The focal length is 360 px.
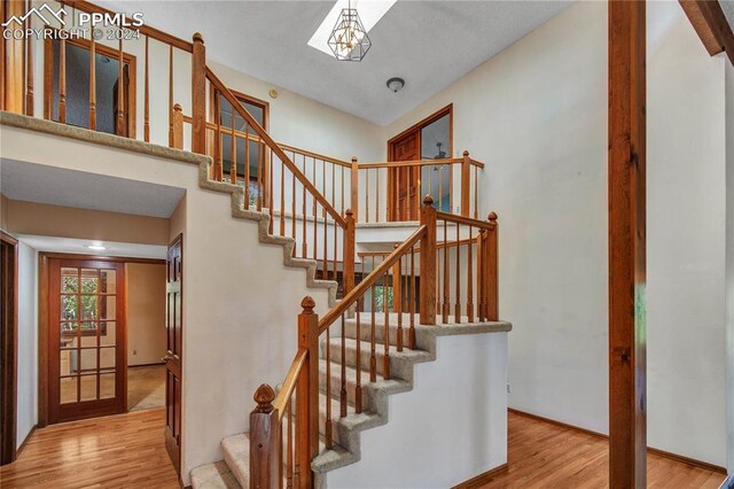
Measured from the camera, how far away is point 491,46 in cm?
483

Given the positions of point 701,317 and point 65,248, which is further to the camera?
point 65,248

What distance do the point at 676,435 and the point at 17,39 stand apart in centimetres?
574

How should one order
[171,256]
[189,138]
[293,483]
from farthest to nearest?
[189,138], [171,256], [293,483]

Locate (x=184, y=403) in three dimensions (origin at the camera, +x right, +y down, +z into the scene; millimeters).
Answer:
(-1333, 1158, 2658)

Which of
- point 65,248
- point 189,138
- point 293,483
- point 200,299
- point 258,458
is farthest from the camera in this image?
point 189,138

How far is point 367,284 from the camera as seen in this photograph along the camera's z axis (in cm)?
237

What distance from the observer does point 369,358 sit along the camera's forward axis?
269cm

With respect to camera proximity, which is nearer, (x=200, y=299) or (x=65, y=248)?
(x=200, y=299)

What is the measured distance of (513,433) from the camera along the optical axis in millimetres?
3738

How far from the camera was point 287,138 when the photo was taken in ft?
19.4

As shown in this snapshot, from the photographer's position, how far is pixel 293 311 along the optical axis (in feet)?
10.7

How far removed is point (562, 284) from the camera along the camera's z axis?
3996 mm

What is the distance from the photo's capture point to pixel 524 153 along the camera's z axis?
14.7 feet

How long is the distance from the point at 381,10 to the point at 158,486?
5.21m

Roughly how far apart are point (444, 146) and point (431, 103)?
730mm

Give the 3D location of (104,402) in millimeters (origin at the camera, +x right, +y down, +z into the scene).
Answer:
(-3217, 1936, 4477)

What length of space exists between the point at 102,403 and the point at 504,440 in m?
4.61

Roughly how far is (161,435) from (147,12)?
4849mm

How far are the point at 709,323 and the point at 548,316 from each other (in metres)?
1.35

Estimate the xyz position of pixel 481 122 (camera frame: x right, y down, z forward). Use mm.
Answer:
(1610, -1723, 5145)

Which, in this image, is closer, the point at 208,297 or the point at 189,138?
the point at 208,297

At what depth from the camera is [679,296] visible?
3182 mm
